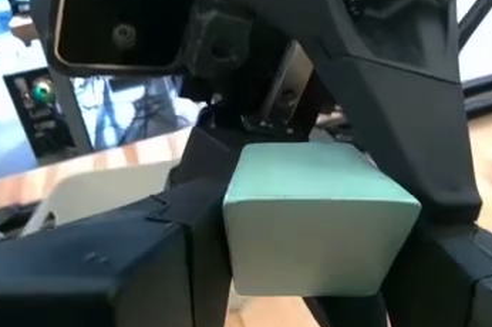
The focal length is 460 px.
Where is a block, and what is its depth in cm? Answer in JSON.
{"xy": [319, 213], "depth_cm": 8.1}
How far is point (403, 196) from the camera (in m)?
0.080
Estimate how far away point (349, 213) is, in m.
0.080
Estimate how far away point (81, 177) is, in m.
0.468
